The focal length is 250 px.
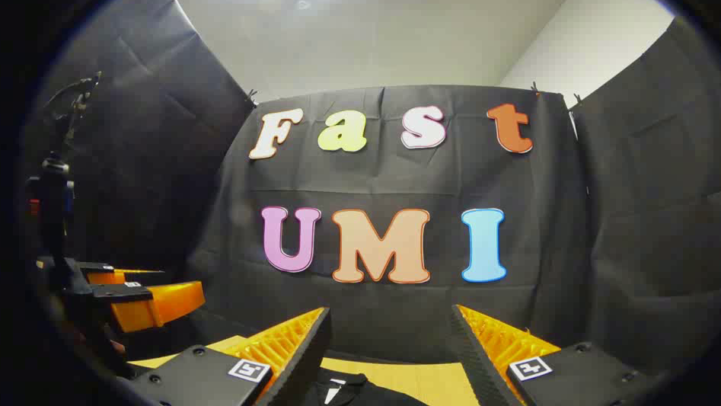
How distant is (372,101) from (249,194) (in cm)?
78.0

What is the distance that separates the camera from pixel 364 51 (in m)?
1.658

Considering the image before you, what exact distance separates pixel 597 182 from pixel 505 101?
60.9 centimetres

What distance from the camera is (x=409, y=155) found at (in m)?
0.997

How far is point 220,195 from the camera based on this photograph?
115.7cm

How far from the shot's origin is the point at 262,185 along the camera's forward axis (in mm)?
1121

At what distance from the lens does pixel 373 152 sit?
104.4 cm

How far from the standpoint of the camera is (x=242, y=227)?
3.504ft

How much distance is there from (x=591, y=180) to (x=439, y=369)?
1.068 meters

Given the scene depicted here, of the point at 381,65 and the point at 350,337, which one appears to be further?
the point at 381,65

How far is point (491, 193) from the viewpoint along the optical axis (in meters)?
0.848

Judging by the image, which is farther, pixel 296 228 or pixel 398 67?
pixel 398 67

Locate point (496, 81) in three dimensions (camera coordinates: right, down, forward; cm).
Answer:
(121.8, -132.6, 184.0)

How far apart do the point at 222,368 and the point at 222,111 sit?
138.2 cm

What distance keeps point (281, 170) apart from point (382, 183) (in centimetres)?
48.5

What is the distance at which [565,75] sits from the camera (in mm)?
1022

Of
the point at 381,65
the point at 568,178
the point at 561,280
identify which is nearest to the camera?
the point at 561,280

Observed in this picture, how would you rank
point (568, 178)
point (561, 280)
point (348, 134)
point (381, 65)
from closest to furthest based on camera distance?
point (561, 280), point (568, 178), point (348, 134), point (381, 65)

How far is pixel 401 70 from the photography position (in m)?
1.832

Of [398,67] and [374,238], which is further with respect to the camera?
[398,67]

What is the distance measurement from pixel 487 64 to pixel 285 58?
5.644 feet

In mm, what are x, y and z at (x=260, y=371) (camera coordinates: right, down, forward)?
(-40, 69, 66)

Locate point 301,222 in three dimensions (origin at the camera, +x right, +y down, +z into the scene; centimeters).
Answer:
(-24.0, 8.4, 100.7)
